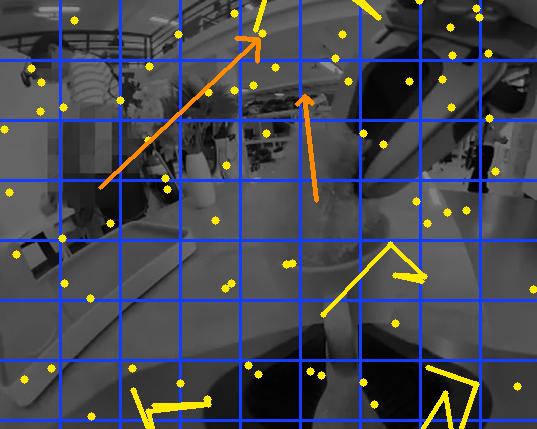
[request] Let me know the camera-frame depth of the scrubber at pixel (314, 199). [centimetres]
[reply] 10
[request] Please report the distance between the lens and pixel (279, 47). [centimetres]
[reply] 327
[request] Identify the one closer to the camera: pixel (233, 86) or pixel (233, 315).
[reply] pixel (233, 315)
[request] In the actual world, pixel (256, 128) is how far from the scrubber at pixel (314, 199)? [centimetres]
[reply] 393
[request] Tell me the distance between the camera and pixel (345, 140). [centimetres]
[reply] 9
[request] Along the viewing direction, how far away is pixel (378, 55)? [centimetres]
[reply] 10
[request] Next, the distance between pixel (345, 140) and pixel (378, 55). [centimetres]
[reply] 7
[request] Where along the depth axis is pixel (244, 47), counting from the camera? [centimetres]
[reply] 327
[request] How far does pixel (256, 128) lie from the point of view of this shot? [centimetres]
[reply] 372
